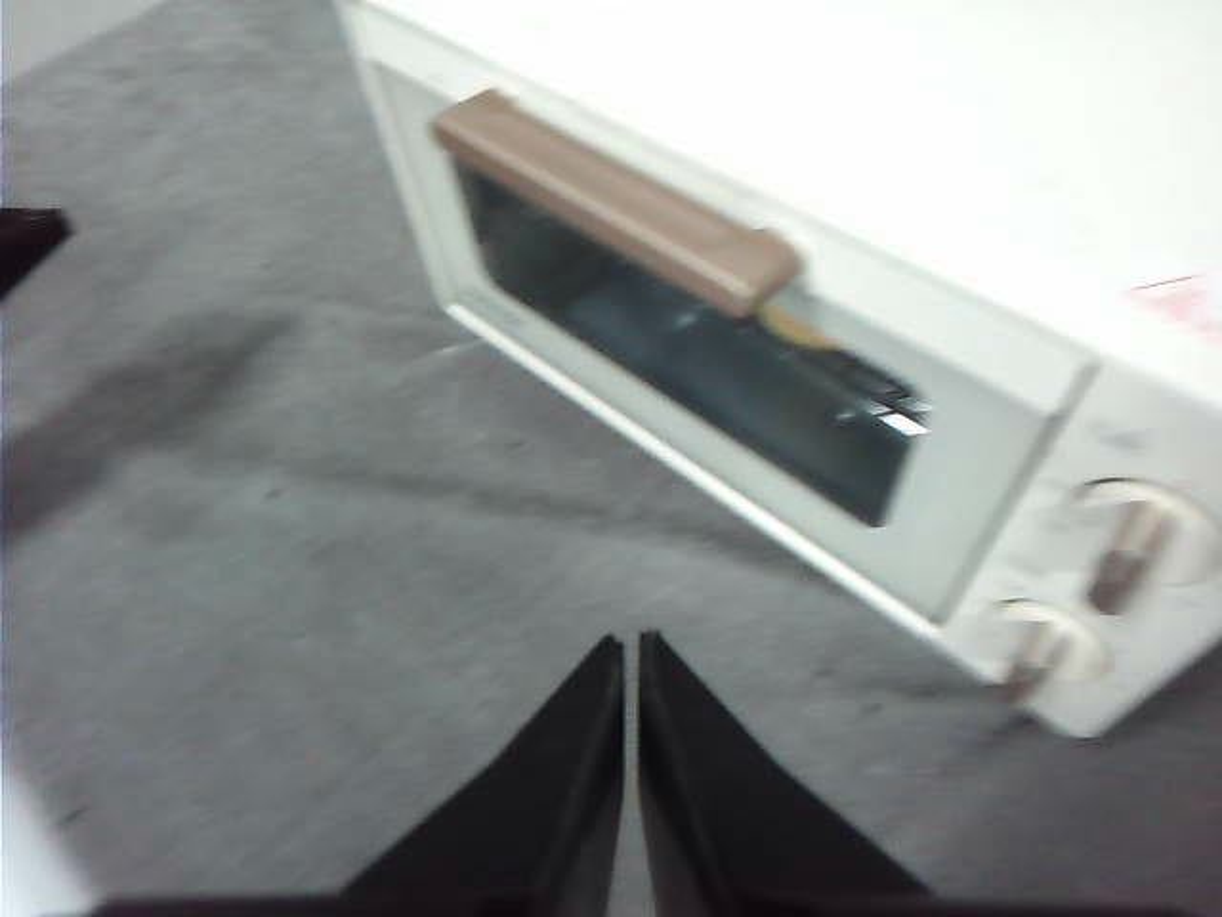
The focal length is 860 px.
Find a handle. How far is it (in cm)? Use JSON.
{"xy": [728, 262], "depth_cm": 24.3}
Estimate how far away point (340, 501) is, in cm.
43.9
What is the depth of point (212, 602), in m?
0.412
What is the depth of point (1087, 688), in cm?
29.5
